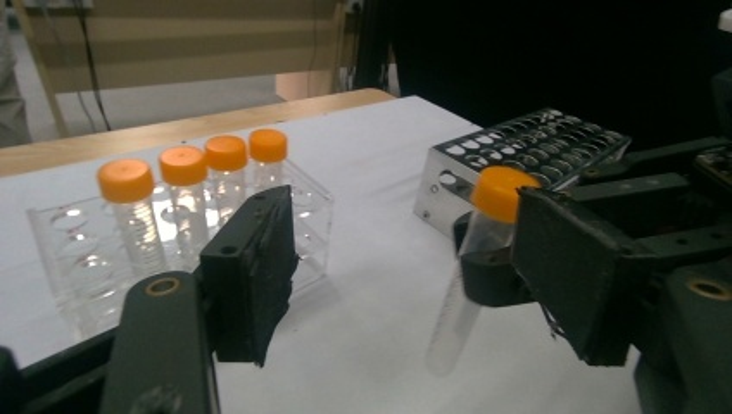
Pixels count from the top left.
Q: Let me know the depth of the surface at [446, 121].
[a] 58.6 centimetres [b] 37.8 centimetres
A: a
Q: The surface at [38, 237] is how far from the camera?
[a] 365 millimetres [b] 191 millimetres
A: b
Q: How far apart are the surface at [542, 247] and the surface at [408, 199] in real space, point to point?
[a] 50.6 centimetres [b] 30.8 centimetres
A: b
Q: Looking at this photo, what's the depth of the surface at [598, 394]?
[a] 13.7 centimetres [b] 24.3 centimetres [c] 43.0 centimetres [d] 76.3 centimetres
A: b
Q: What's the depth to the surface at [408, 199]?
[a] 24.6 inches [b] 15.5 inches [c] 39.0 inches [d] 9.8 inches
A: b
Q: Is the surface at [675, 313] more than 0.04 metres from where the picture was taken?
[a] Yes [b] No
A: a
